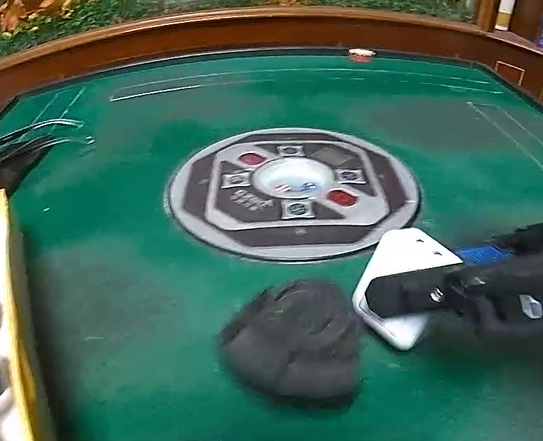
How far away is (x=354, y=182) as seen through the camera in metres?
0.331

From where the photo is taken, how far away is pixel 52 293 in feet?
0.803

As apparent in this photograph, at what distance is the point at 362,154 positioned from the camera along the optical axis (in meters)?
0.372

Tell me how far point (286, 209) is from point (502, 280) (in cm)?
19.8

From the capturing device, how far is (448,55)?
1.316 meters

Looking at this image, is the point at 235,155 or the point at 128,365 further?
the point at 235,155

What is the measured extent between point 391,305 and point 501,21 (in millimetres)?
1650

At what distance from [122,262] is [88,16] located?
122.3 cm

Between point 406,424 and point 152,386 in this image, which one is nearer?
point 406,424

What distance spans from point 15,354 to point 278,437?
120 mm

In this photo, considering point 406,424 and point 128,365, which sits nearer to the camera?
point 406,424

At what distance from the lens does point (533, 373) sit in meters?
0.185

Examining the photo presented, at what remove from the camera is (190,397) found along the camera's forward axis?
184mm

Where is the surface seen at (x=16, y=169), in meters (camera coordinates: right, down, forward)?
(-0.257, -0.068, 0.375)

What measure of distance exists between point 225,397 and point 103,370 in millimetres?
68

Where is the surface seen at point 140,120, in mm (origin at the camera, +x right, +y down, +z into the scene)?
(-146, -118, 455)

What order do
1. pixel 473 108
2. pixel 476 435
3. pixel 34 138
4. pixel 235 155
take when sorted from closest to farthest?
1. pixel 476 435
2. pixel 235 155
3. pixel 34 138
4. pixel 473 108

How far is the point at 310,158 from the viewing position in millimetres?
363

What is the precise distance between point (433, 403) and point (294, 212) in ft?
0.538

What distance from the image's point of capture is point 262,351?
181mm

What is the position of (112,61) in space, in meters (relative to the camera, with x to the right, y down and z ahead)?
(-0.495, -0.511, 1.194)

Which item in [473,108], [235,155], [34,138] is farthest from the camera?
[473,108]

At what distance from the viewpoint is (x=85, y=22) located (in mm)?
1149
